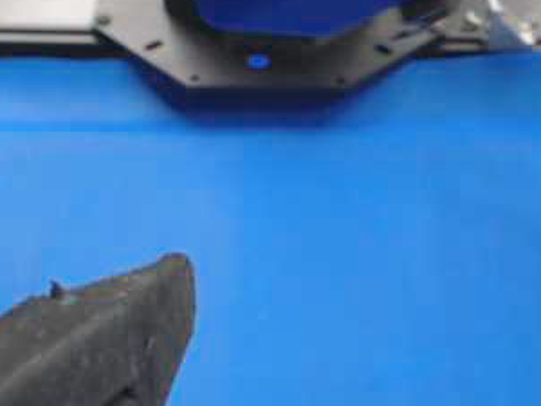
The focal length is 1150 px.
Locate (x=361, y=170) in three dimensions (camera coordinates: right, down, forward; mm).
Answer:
(47, -17, 599)

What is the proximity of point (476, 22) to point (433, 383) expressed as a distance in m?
0.273

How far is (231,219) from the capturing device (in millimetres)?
571

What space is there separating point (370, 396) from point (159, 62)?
0.234 m

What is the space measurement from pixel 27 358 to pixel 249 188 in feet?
1.545

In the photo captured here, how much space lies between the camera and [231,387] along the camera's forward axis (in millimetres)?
495

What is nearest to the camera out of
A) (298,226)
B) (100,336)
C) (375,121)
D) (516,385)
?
(100,336)

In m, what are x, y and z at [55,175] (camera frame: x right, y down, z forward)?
(-0.109, -0.014, 0.594)

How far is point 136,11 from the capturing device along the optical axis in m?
0.664

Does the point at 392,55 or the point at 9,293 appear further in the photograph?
the point at 392,55

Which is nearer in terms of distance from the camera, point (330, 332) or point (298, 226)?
point (330, 332)

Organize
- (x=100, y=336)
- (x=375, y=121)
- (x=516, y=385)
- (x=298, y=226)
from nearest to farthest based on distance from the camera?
1. (x=100, y=336)
2. (x=516, y=385)
3. (x=298, y=226)
4. (x=375, y=121)

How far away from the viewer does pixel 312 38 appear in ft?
2.087

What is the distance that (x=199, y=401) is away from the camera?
48.9 cm

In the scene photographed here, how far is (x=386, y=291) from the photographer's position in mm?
535

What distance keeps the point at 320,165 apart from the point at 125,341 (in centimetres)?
46.6

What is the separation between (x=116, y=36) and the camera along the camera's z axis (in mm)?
647

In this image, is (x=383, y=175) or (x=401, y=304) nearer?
(x=401, y=304)

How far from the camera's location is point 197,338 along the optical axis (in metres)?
0.514

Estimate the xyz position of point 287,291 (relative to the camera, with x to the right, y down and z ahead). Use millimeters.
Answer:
(8, 41, 535)

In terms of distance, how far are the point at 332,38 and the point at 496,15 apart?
9.4 cm

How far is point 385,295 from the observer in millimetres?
534

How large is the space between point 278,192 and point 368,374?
0.124 metres
